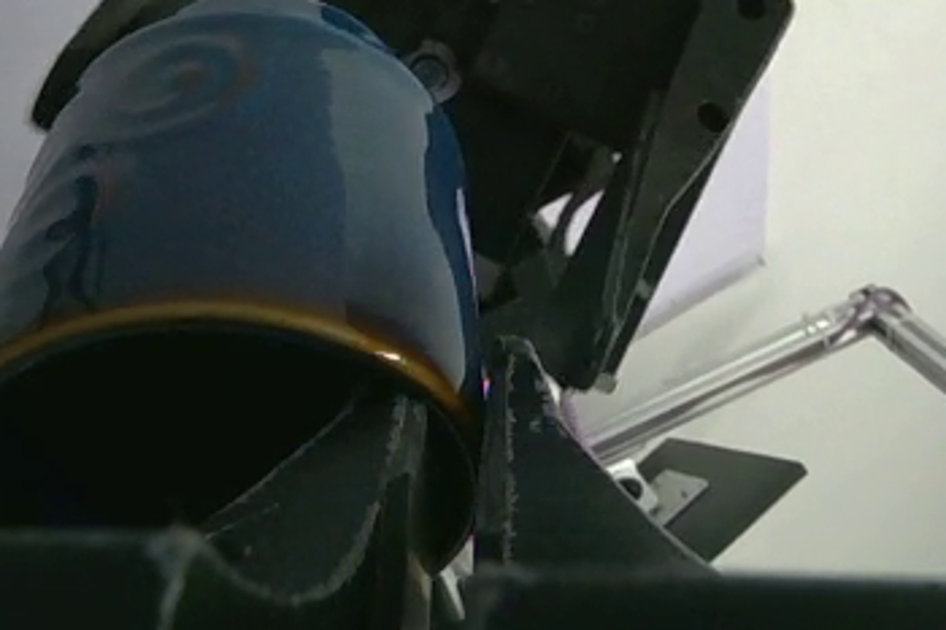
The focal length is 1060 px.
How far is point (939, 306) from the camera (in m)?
1.300
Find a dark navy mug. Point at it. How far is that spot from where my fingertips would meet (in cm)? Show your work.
Where the fingertips would meet: pixel (473, 354), depth: about 14.9 cm
Dark navy mug: pixel (239, 241), depth: about 11.4 cm
Ahead = object depth - fingertip depth = 11.4 - 14.9 = -3.5 cm
Right of the fingertips: about -2.4 cm
Down from the fingertips: about -1.6 cm
Straight-line distance = sqrt(ahead^2 + right^2 + down^2) = sqrt((-3.5)^2 + (-2.4)^2 + (-1.6)^2) = 4.5 cm
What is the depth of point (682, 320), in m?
1.092
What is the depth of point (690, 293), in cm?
106.0
